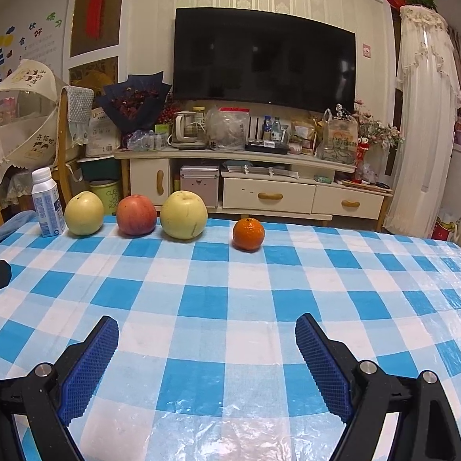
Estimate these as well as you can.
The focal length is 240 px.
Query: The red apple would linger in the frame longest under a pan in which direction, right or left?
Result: Left.
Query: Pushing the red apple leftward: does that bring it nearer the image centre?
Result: No.
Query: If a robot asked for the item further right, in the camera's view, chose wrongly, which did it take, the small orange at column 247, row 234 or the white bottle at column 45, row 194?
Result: The white bottle.
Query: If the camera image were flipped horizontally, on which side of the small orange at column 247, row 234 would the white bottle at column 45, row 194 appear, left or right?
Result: Right.
